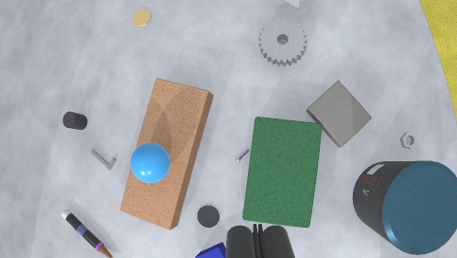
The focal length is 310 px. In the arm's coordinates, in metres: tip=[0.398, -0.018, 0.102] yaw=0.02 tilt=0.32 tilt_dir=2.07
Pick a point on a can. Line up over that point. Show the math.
Can: pixel (410, 203)
Where the gripper would land: (270, 196)
Offset right in the picture ≈ 0.107 m
Offset up in the picture ≈ 0.002 m
Picture right, in the arm's axes = (cos(yaw), sin(yaw)) = (cos(0.02), sin(0.02)) = (1.000, 0.020)
Picture up, in the arm's axes = (-sin(yaw), cos(yaw)) = (-0.020, 1.000)
Move = offset right × picture right + offset up × picture up = 0.107 × (1.000, 0.020) + 0.002 × (-0.020, 1.000) = (0.107, 0.004) m
New position = tip + move = (0.398, -0.018) + (0.107, 0.004) = (0.505, -0.014) m
Length of the move = √(0.107² + 0.004²) = 0.107 m
Lined up before moving (within 0.02 m)? 0.107 ≥ 0.02, so no
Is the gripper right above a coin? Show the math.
Coin: pixel (208, 216)
Where the gripper would land: (270, 196)
Offset right in the picture ≈ -0.069 m
Offset up in the picture ≈ -0.027 m
Picture right, in the arm's axes = (cos(yaw), sin(yaw)) = (cos(0.02), sin(0.02)) = (1.000, 0.020)
Picture up, in the arm's axes = (-sin(yaw), cos(yaw)) = (-0.020, 1.000)
Move = offset right × picture right + offset up × picture up = -0.069 × (1.000, 0.020) + (-0.027) × (-0.020, 1.000) = (-0.068, -0.028) m
New position = tip + move = (0.398, -0.018) + (-0.068, -0.028) = (0.330, -0.046) m
Length of the move = √((-0.068)² + (-0.028)²) = 0.074 m
Lined up (within 0.02 m)? 0.074 ≥ 0.02, so no
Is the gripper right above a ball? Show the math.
Ball: pixel (149, 162)
Where the gripper would land: (270, 196)
Offset right in the picture ≈ -0.110 m
Offset up in the picture ≈ 0.032 m
Picture right, in the arm's axes = (cos(yaw), sin(yaw)) = (cos(0.02), sin(0.02)) = (1.000, 0.020)
Picture up, in the arm's axes = (-sin(yaw), cos(yaw)) = (-0.020, 1.000)
Move = offset right × picture right + offset up × picture up = -0.110 × (1.000, 0.020) + 0.032 × (-0.020, 1.000) = (-0.111, 0.030) m
New position = tip + move = (0.398, -0.018) + (-0.111, 0.030) = (0.287, 0.012) m
Length of the move = √((-0.111)² + 0.030²) = 0.115 m
Lined up (within 0.02 m)? 0.115 ≥ 0.02, so no
